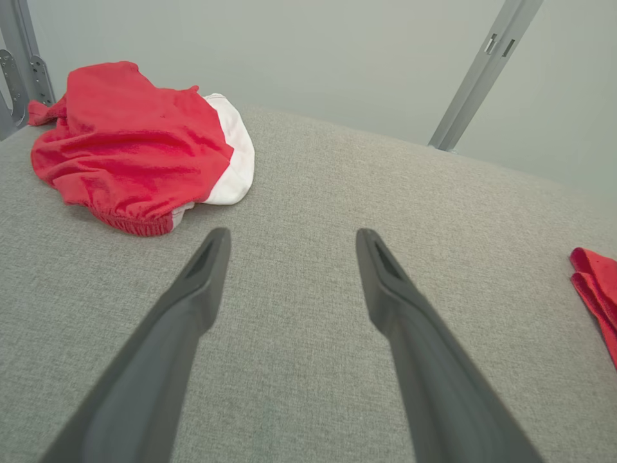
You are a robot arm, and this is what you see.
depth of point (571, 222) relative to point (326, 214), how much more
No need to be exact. 10 centimetres
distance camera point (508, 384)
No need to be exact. 22 centimetres
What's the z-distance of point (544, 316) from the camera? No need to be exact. 26 centimetres
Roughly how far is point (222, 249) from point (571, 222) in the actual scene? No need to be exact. 45 centimetres
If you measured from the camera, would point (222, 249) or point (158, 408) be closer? Point (158, 408)
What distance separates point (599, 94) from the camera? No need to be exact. 71 centimetres
